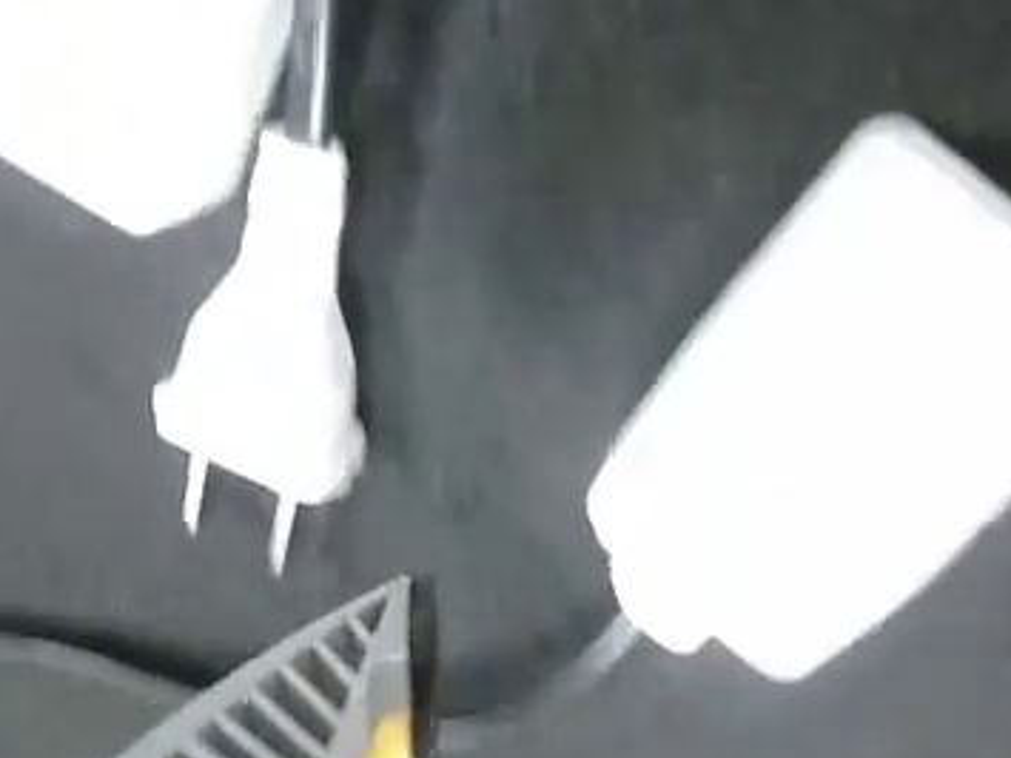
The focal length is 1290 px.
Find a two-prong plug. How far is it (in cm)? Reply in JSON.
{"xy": [269, 357], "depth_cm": 15.3}
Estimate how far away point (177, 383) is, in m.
0.16
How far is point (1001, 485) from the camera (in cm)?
12.3
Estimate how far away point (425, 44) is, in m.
0.14
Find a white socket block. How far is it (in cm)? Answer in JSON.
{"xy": [864, 445], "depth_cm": 12.4}
